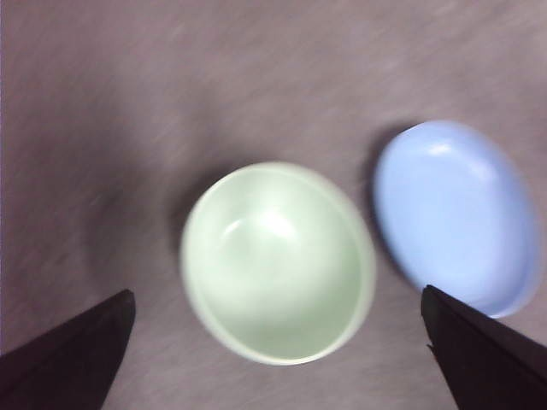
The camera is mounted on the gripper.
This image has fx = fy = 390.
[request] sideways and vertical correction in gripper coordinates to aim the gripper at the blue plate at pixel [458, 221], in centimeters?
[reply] Right: 18.3 cm, down: 8.6 cm.
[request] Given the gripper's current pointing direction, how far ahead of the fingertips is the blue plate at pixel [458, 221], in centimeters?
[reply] 26.6 cm.
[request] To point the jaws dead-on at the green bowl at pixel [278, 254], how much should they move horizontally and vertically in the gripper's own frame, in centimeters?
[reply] Left: 0.2 cm, down: 8.0 cm.
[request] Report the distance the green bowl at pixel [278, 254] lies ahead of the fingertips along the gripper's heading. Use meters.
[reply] 0.183 m.
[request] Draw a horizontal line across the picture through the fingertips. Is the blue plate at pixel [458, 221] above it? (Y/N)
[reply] Y.
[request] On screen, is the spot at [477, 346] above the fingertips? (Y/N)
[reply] N.
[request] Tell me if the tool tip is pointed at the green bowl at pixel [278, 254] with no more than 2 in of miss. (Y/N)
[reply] N.
